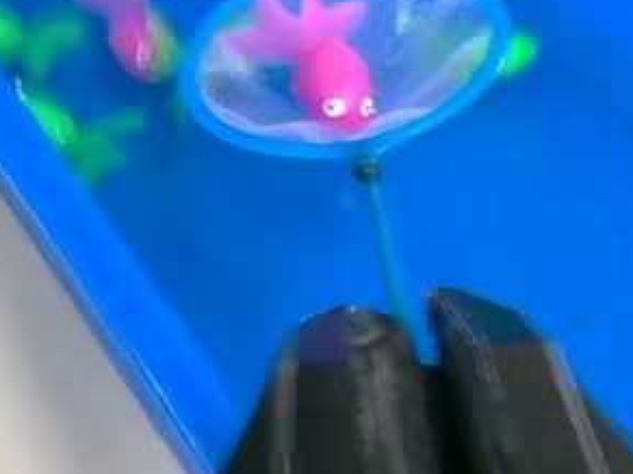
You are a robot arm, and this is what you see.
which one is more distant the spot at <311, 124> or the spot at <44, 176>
The spot at <311, 124>.
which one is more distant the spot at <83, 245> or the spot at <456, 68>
The spot at <456, 68>.
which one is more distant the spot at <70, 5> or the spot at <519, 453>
The spot at <70, 5>.
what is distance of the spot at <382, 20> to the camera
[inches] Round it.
8 in.
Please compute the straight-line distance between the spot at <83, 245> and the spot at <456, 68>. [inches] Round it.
4 in.
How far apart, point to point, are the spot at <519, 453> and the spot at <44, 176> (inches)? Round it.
5 in.
